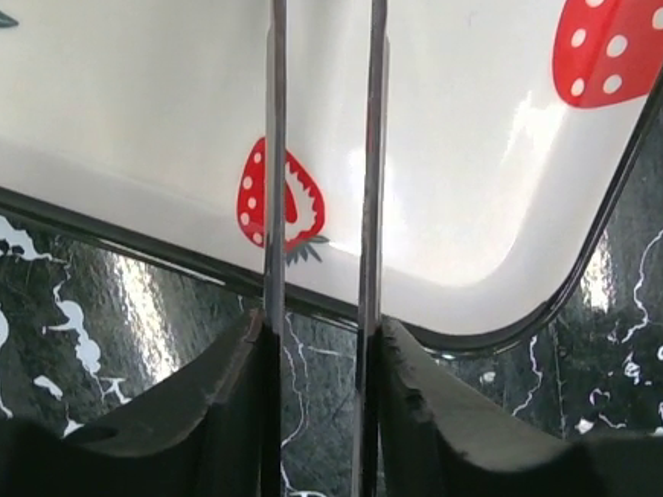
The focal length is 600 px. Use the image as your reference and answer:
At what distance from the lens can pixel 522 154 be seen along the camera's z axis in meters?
0.21

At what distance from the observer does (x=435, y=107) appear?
0.20 metres

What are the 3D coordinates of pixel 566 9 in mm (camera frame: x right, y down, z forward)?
(80, -81, 202)

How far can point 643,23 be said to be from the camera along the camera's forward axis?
0.657ft

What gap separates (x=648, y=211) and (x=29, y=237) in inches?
8.90

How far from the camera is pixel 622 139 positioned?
0.20m

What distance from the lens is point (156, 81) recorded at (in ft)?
0.64

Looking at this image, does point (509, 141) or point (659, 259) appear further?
point (659, 259)

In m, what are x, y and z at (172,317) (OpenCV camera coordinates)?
(-0.057, 0.025, 0.215)

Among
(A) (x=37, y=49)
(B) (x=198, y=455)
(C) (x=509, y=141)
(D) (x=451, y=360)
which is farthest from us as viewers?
(D) (x=451, y=360)

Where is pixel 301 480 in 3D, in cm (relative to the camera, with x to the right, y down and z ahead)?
(-1.2, 9.2, 23.5)

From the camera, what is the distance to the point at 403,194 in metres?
0.21

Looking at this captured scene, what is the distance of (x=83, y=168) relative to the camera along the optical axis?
0.638 feet

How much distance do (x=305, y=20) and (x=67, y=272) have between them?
0.12 metres

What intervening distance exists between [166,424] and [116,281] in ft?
0.47

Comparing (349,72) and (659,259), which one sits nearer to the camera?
(349,72)

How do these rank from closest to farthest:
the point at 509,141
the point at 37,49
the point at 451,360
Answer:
the point at 37,49 < the point at 509,141 < the point at 451,360

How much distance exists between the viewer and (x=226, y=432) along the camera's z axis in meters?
0.08

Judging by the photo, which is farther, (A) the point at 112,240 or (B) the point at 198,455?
(A) the point at 112,240

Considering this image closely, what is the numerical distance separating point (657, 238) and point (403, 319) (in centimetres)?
10.6

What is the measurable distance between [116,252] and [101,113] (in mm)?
45

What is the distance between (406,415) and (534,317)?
0.14 metres

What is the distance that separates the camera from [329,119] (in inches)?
7.95
